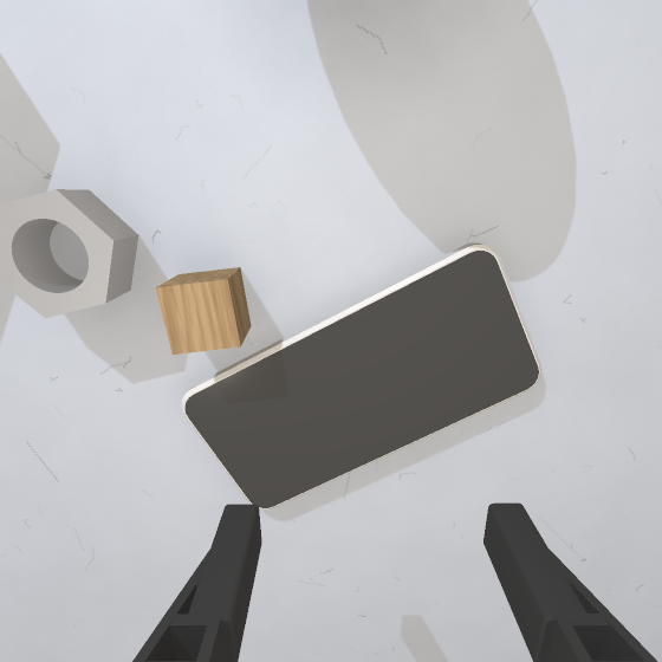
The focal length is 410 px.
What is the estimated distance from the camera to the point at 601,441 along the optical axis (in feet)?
0.626

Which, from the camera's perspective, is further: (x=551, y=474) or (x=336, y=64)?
(x=551, y=474)

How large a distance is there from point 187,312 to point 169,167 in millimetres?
54

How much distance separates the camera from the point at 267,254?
0.518ft

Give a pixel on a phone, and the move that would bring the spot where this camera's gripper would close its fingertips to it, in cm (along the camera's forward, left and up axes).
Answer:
(368, 378), offset (5.4, -0.4, 3.4)

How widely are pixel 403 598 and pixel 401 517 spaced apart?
5.5 cm

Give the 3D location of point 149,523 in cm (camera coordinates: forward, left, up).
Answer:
(19.7, 8.8, -9.3)

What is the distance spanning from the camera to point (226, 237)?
15.5cm

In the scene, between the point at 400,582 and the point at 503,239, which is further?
the point at 400,582

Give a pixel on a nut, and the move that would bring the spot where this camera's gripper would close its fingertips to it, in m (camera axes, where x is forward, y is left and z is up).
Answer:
(39,265), offset (0.034, 0.117, 0.077)

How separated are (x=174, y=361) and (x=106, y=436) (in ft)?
0.162

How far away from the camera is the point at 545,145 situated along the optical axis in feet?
0.489

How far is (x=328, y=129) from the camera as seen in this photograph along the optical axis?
14.5 cm

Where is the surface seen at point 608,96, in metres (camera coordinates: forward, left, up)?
(0.145, -0.099, 0.083)

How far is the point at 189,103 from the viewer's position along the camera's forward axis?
0.141m

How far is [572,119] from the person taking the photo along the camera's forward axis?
14.7 cm

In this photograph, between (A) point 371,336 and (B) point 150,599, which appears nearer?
(A) point 371,336

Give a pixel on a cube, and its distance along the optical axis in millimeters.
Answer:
[205,310], 139 millimeters

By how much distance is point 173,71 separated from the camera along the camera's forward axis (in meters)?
0.137

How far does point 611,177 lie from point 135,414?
21.5cm
